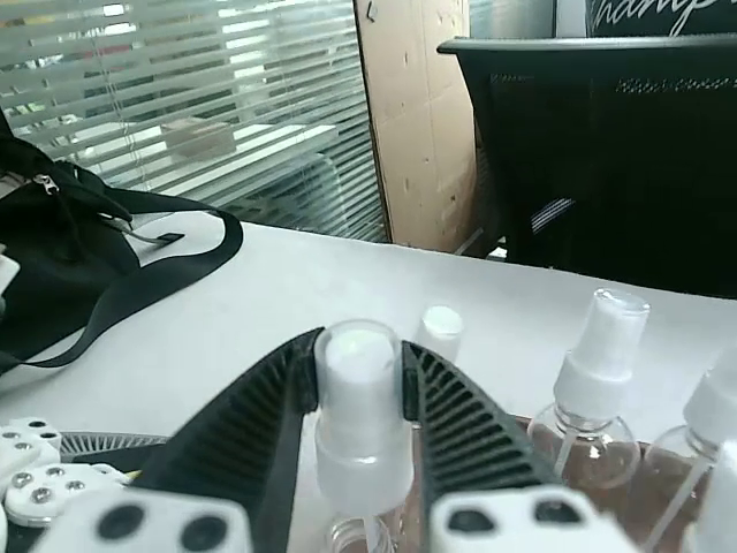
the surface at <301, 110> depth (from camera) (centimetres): 106.1
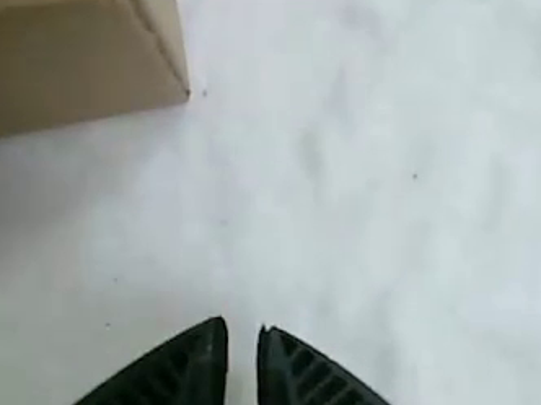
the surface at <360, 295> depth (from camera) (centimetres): 14.2
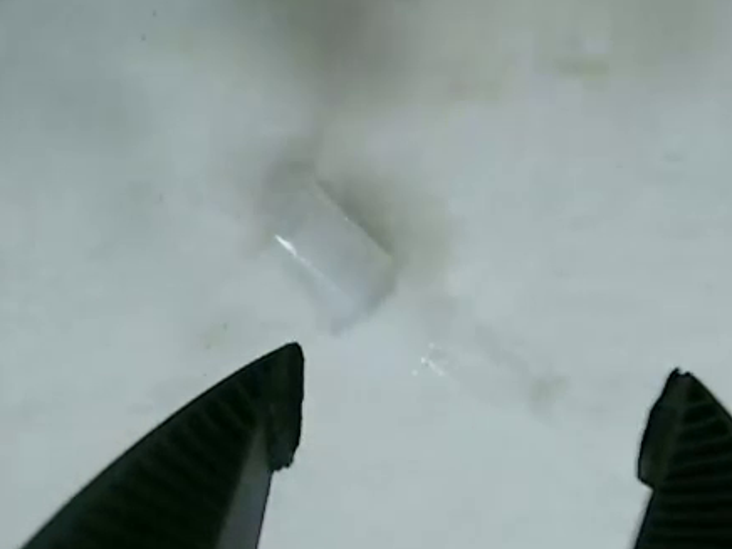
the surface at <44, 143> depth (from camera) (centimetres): 14.7
